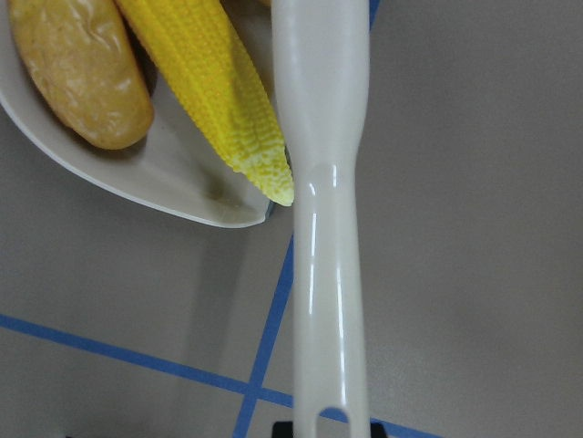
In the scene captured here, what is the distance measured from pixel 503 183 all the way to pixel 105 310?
0.284 m

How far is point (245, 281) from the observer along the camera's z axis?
11.47 inches

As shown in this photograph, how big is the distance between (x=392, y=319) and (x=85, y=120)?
22.8 centimetres

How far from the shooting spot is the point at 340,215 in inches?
5.80

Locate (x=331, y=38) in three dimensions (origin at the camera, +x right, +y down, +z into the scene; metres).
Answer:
(0.014, -0.065, 0.153)

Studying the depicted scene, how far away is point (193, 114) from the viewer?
22.6 centimetres

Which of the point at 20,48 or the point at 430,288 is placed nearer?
the point at 20,48

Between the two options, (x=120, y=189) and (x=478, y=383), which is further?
(x=478, y=383)

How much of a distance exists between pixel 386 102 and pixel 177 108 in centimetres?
13.1

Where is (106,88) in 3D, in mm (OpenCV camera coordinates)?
(-97, -67, 219)

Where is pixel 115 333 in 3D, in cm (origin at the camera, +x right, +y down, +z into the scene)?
(-12.8, 8.4, 30.5)

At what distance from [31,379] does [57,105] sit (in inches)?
8.56

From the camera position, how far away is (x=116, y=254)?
11.48 inches

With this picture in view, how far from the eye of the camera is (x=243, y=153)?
230 mm

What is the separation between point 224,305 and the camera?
0.296 metres

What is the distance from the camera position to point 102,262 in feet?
0.963

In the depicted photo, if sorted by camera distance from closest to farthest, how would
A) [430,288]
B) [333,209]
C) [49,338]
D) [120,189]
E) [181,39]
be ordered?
1. [333,209]
2. [181,39]
3. [120,189]
4. [430,288]
5. [49,338]

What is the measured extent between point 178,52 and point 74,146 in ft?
0.288

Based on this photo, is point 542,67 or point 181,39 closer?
point 181,39

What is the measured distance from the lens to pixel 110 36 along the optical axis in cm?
21.3

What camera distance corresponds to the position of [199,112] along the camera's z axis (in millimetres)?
223

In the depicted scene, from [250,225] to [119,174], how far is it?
84 mm

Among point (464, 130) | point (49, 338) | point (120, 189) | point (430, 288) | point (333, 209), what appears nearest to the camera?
point (333, 209)
